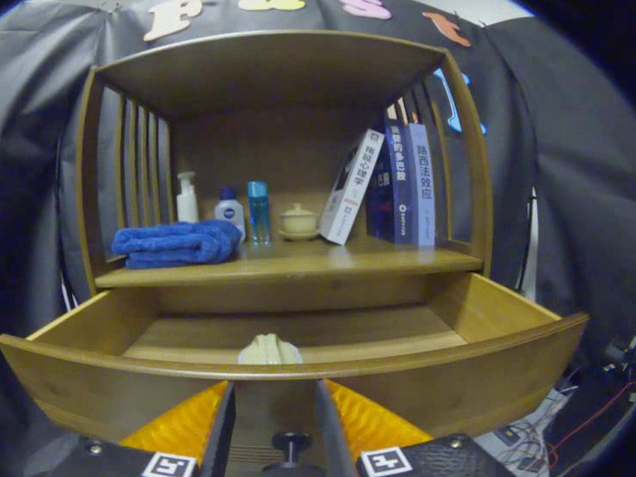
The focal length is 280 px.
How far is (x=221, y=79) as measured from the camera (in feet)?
1.387

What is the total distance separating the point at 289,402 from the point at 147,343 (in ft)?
1.036

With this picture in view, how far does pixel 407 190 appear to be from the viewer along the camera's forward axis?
0.492 metres

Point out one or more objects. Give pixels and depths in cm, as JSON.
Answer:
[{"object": "wooden drawer", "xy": [493, 368], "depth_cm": 14.5}, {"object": "white pump bottle", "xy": [187, 197], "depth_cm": 55.5}, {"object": "small white-and-blue bottle", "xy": [229, 210], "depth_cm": 57.1}, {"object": "folded blue towel", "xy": [177, 242], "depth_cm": 34.2}, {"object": "cream lidded cup", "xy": [298, 221], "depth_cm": 55.3}]

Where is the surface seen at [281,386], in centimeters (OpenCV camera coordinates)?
(-1.7, 8.9, 12.9)

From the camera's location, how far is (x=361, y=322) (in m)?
0.420

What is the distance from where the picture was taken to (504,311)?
0.872ft

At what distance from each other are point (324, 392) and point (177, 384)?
0.085 meters

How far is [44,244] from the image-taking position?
0.511 m

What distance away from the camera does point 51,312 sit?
1.688 feet

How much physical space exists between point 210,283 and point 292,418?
0.212 metres

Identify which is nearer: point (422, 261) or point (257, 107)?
point (422, 261)

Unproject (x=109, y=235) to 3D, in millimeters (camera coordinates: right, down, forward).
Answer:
(-579, -33, 643)

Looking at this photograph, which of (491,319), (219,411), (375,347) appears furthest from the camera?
(375,347)

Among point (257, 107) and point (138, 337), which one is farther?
point (257, 107)

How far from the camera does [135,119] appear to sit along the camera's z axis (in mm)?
408

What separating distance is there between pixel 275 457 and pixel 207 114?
2.429ft

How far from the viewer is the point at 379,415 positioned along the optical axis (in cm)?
9.3
